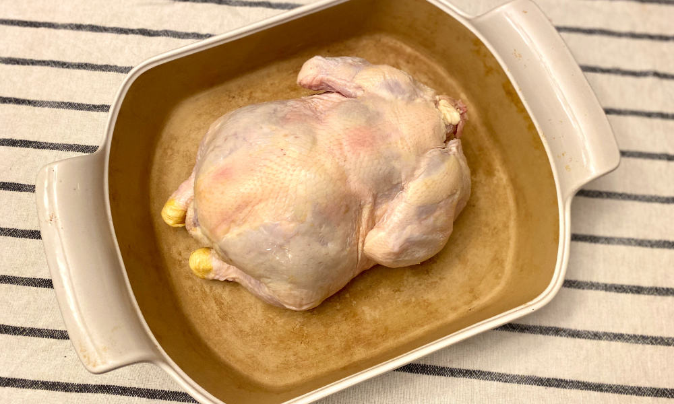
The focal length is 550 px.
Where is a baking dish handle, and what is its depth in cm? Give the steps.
Location: (89, 265)
Edges: (61, 162), (116, 366)
Size in the image = √((116 - 61)² + (366 - 162)²) = 211 px
True size ≈ 15.0 cm
Depth = focal length × true size / size in the image = 550 × 15.0 / 211 = 39.1 cm
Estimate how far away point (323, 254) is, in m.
0.404
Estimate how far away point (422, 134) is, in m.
0.427
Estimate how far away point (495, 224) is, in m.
0.503
